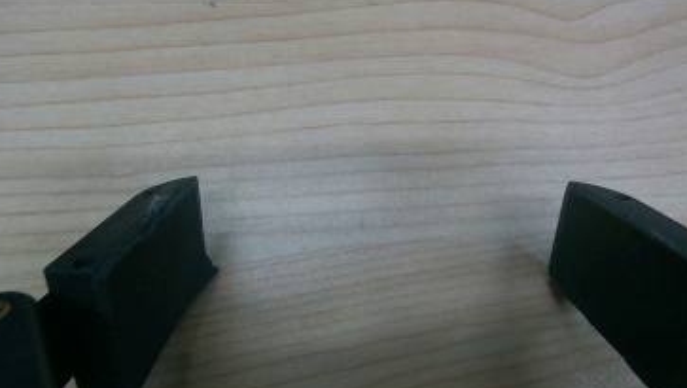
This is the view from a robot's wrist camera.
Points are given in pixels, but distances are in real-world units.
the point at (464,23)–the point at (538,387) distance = 11.1 cm
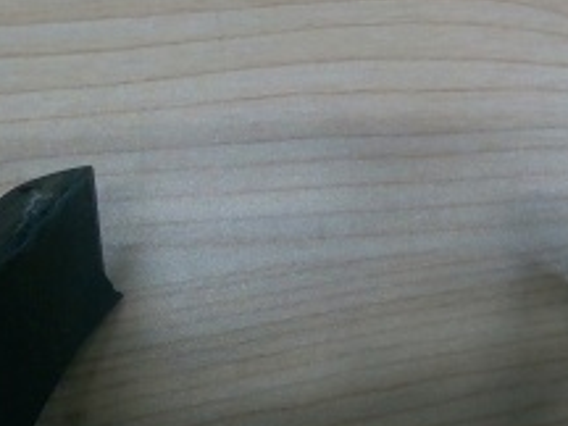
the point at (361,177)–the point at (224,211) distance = 2.8 cm
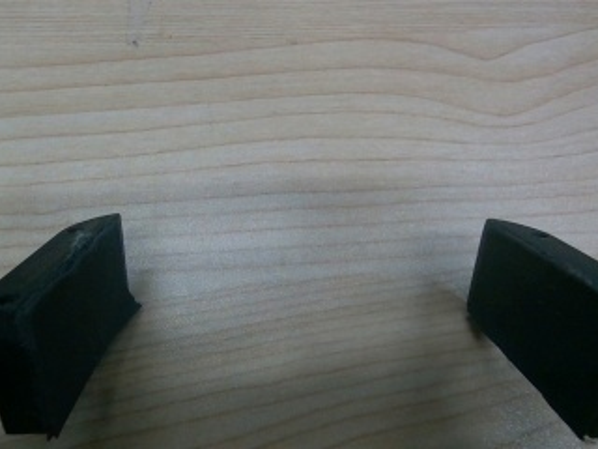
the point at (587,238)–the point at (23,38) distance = 19.1 cm
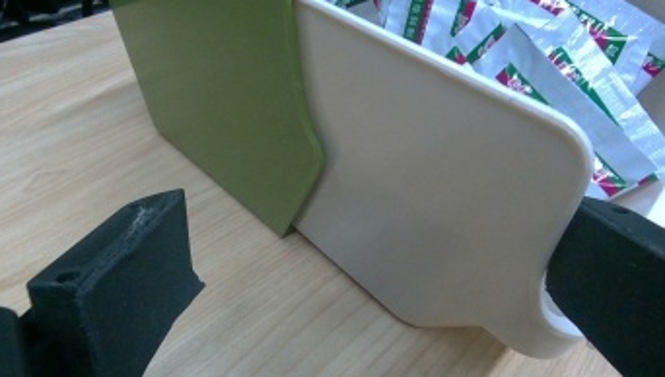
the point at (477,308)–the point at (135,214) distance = 9.0 cm
